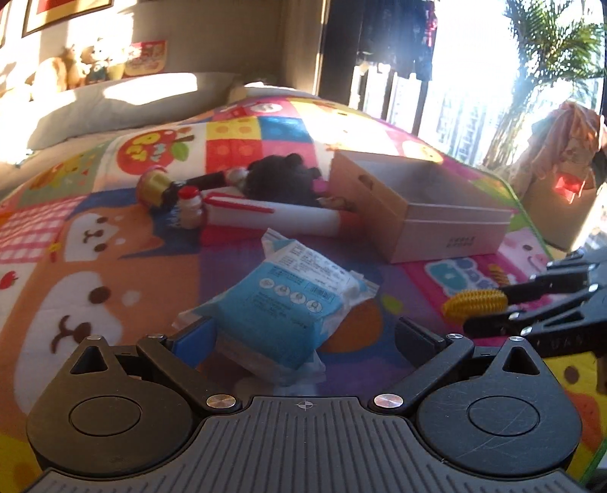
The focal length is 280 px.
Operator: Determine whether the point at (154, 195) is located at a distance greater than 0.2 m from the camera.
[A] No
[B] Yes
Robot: B
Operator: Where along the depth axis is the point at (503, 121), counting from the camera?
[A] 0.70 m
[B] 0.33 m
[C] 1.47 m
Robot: C
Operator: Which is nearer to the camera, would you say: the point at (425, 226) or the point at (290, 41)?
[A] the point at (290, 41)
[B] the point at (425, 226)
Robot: B
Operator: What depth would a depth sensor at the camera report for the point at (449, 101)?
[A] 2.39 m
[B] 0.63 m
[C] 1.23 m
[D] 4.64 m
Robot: A
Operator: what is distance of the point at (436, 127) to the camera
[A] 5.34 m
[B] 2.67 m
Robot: B
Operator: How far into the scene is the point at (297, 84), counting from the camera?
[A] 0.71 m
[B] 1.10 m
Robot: B
